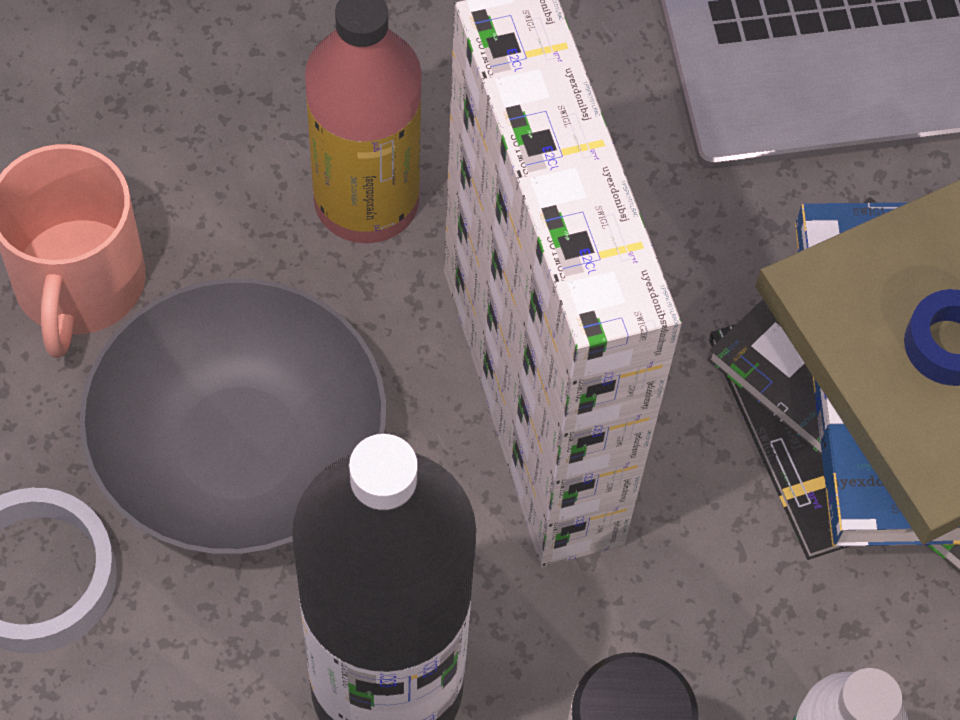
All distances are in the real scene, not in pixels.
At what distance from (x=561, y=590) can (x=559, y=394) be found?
21.5 centimetres

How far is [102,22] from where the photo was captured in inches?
55.47

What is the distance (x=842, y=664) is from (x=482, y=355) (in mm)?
280

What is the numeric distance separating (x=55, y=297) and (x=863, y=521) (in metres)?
0.489

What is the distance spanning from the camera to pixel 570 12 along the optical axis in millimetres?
1426

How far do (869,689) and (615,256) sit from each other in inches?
10.10

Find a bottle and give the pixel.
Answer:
(385,584)

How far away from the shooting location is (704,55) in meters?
1.399

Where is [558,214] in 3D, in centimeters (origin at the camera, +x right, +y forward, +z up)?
(3.8, 102.0, 7.1)

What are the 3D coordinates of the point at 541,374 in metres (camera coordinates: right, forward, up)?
(0.032, 1.091, -0.008)

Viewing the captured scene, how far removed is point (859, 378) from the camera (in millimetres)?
1221

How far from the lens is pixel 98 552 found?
1211 mm

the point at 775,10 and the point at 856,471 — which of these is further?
the point at 775,10

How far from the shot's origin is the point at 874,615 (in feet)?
4.053

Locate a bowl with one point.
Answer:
[226, 411]

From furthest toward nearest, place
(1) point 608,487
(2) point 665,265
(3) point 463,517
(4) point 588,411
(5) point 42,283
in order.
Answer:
(2) point 665,265, (5) point 42,283, (1) point 608,487, (4) point 588,411, (3) point 463,517

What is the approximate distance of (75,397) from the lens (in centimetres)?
128.2

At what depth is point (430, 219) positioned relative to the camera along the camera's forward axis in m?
1.348

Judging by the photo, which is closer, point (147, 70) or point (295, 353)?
point (295, 353)
